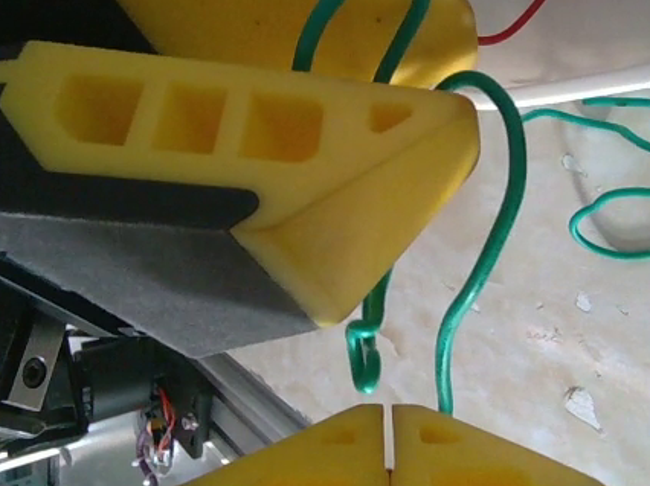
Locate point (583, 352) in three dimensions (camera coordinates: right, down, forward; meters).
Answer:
(0.102, 0.044, 0.231)

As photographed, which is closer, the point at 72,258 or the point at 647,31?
the point at 72,258

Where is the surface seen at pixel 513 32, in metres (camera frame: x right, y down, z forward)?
(0.069, -0.078, 0.212)

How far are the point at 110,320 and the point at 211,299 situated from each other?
4.8 centimetres

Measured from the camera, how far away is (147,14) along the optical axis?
0.332ft

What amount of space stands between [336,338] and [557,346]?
5.68 inches

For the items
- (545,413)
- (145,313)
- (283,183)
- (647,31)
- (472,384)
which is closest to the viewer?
(283,183)

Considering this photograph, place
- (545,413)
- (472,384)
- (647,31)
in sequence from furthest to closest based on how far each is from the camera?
(472,384), (545,413), (647,31)

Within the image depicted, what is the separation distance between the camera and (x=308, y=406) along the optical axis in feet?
1.263

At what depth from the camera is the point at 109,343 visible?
53.3 cm

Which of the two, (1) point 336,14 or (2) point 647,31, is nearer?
(1) point 336,14

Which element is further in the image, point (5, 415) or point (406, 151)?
point (5, 415)

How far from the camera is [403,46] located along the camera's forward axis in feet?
0.305

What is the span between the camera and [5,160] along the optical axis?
7.3cm

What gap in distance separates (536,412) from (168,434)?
0.368m

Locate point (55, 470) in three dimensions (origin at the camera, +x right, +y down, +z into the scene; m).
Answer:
(-0.320, 0.271, 0.760)

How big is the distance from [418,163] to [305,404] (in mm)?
329

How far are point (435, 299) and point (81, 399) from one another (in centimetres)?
32.6

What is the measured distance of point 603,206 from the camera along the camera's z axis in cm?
21.8

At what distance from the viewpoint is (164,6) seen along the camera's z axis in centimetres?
9.9

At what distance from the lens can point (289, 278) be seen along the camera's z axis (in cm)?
8.1

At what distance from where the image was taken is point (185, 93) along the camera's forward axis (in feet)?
0.260

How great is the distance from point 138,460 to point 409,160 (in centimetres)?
59.7
